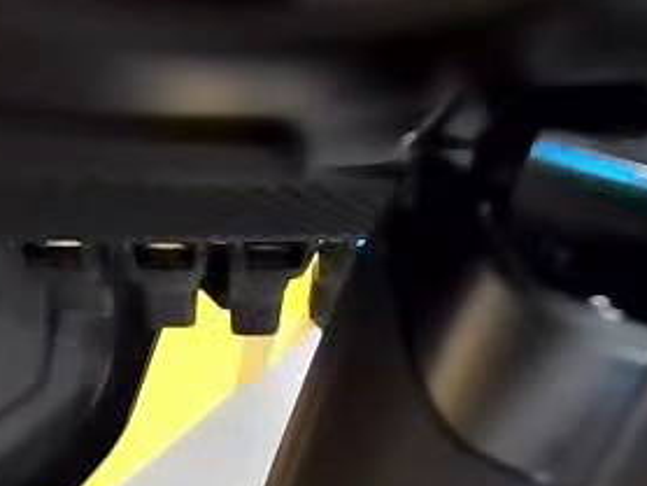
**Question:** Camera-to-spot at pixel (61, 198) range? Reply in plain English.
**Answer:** 7.2 centimetres from the camera.

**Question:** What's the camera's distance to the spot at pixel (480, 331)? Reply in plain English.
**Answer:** Its depth is about 5.2 centimetres.

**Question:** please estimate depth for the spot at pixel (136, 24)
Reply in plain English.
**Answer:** Roughly 5.4 centimetres from the viewpoint.

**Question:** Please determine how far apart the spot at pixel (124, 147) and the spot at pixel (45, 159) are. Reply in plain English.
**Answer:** roughly 0.8 centimetres

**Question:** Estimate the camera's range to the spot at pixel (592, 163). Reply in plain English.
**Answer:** The camera is 5.7 centimetres from the spot at pixel (592, 163).

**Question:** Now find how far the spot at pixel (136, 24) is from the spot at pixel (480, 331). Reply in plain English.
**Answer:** Just about 3.3 centimetres.

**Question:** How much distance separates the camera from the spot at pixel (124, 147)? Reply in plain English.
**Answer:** Around 6.2 centimetres.

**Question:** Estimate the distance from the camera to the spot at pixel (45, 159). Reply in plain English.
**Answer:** The camera is 6.3 centimetres from the spot at pixel (45, 159).

